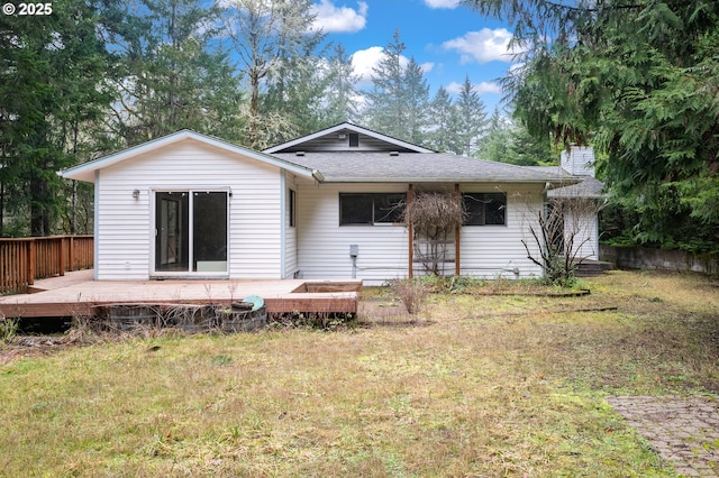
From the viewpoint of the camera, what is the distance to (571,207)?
36.0ft

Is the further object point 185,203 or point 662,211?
point 662,211

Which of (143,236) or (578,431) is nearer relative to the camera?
(578,431)

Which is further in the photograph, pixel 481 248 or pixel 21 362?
pixel 481 248

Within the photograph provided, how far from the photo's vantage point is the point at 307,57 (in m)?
24.2

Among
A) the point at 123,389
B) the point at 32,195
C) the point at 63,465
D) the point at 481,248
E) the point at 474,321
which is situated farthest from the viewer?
the point at 32,195

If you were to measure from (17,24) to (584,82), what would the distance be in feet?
39.1

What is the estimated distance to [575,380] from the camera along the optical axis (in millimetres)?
4367

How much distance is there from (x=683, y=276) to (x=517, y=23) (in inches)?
437

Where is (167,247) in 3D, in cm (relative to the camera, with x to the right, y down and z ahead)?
(-379, 17, 955)

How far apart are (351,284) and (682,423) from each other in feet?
19.5

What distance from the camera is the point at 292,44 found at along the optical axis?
23.1 metres

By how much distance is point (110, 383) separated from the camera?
171 inches

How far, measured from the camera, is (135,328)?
629 centimetres

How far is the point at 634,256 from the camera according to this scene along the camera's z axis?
15.9 metres

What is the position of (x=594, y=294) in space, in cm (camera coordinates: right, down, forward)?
(484, 114, 993)

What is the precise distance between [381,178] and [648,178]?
603cm

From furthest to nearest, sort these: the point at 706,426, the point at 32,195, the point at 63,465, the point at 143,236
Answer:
the point at 32,195
the point at 143,236
the point at 706,426
the point at 63,465

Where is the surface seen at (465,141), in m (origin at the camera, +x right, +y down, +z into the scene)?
(8.15, -7.46, 37.09)

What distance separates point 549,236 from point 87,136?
17.4 meters

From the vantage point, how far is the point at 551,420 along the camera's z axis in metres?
3.46

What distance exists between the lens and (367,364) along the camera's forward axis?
4906mm

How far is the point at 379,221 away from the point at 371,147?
3.59m
